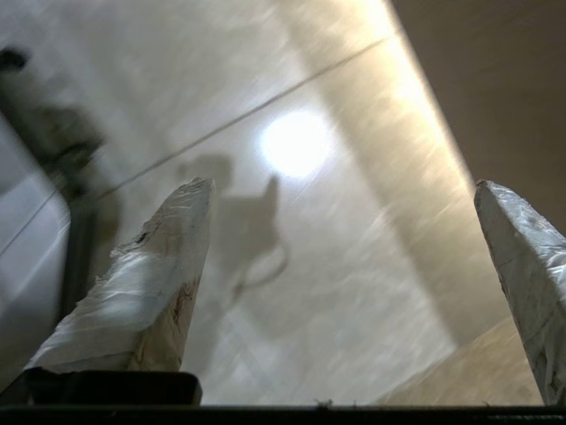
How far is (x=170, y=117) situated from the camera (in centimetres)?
61.7

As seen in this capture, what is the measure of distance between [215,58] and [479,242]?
1.866ft

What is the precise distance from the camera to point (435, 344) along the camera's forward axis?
70.4 cm

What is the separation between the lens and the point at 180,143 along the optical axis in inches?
24.54

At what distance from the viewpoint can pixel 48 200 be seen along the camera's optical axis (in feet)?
1.246

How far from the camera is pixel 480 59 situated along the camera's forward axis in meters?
0.310

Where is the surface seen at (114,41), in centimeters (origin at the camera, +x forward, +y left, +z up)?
(59.7, 25.4, 25.8)

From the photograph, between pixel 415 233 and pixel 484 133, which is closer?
pixel 484 133

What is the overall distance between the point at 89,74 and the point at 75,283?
0.339 m

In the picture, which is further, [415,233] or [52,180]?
[415,233]

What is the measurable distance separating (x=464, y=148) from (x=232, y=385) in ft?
1.808

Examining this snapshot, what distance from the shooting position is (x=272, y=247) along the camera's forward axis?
2.151 feet

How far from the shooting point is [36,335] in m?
0.422

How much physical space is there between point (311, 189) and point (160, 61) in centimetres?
31.0

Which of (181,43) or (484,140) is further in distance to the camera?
(181,43)

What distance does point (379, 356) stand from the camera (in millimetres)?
696

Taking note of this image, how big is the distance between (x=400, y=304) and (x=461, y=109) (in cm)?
41.6

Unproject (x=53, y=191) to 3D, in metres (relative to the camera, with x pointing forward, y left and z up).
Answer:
(0.383, 0.218, 0.020)

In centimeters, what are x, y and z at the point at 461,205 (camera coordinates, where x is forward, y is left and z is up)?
(67.2, -32.9, 1.2)

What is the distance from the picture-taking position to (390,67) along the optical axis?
628 mm

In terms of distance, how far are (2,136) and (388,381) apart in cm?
68.9
